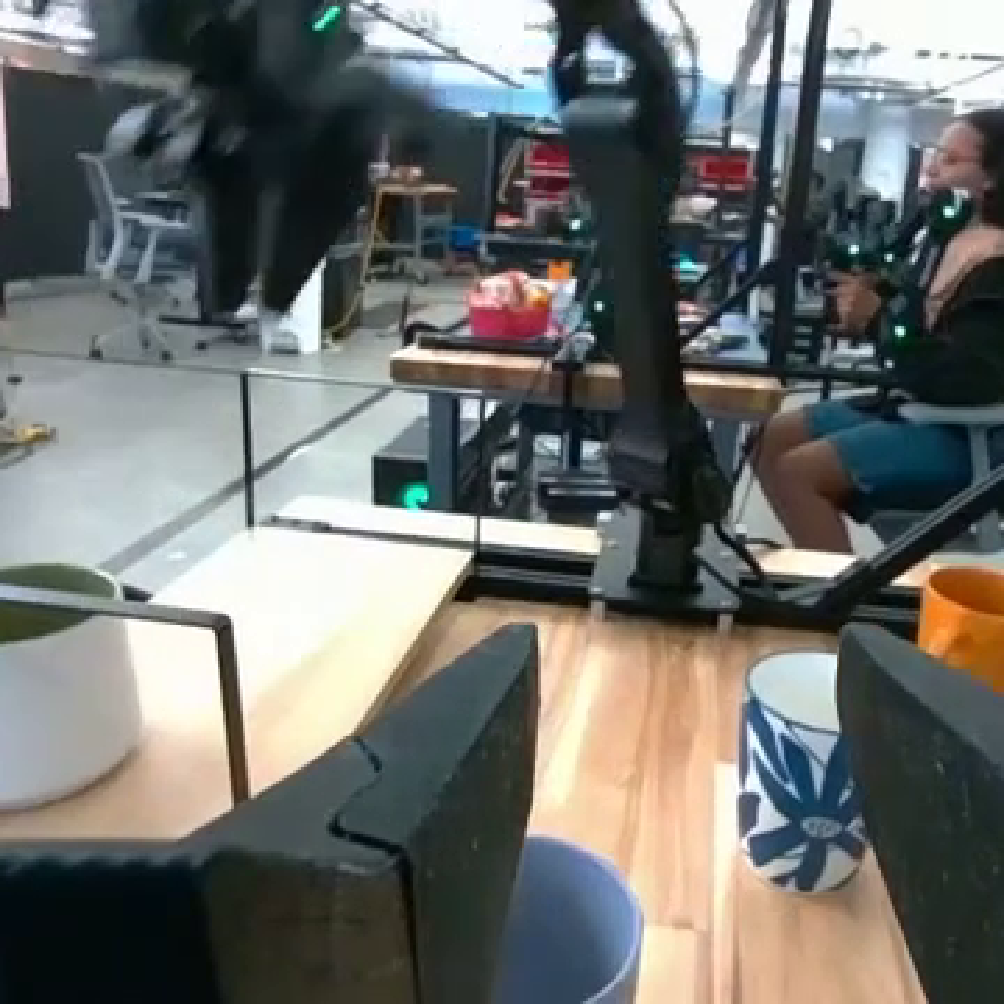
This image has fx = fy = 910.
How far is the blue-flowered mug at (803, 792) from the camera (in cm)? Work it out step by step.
Actual size ≈ 12.3 cm
Opposite edges: (803, 653), (803, 891)
Size in pixels = 891 − 653 = 238 px
Depth = focal length × actual size ÷ size in pixels = 910 × 12.3 ÷ 238 = 47.0 cm
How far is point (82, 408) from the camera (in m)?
4.384
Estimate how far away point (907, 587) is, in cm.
79.3
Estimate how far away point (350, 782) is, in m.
0.067
